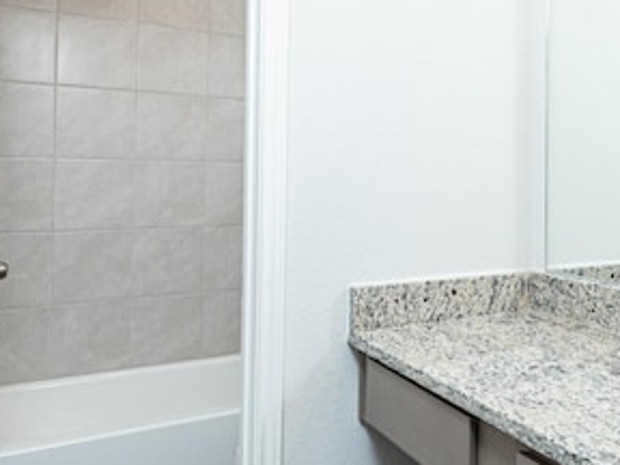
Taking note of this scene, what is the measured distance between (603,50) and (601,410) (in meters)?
0.97

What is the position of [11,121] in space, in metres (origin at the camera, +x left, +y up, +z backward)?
(1.10, 0.44, -2.65)

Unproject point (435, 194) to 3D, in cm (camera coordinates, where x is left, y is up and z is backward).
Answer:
(-32, 9, -153)

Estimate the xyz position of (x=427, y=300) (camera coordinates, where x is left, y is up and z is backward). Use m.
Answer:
(-0.29, -0.16, -1.52)

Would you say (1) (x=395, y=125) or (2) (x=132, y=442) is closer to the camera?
(1) (x=395, y=125)

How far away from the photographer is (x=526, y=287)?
1.63 meters

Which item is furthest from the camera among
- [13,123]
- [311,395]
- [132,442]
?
[13,123]

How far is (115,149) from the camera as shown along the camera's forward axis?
2.78 m

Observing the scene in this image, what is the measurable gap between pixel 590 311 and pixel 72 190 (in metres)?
2.09

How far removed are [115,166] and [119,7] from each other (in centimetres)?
66

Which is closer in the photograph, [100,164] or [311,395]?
[311,395]

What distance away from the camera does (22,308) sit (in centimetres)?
271

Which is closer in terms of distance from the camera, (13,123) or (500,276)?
(500,276)

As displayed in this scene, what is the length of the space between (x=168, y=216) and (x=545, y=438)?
225 cm

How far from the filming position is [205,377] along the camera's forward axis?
2.92 m

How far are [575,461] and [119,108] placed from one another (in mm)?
2418

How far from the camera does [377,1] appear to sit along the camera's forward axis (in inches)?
56.5

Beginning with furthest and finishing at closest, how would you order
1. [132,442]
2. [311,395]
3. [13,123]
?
[13,123], [132,442], [311,395]

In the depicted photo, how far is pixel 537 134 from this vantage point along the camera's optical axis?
1.61 meters

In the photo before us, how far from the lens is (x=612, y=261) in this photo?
1.44m

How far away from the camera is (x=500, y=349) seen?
4.18ft

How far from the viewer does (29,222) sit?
2.70m

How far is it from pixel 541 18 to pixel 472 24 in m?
0.21
